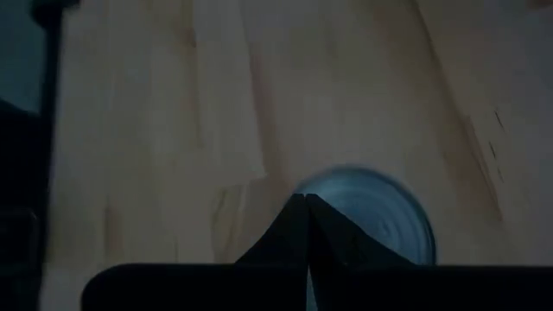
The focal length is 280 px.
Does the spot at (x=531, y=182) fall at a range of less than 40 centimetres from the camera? Yes.
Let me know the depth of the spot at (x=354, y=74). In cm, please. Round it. 21 centimetres.
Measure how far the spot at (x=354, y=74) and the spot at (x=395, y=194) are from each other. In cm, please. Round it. 9 centimetres.
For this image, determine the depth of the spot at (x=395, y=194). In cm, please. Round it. 18 centimetres.
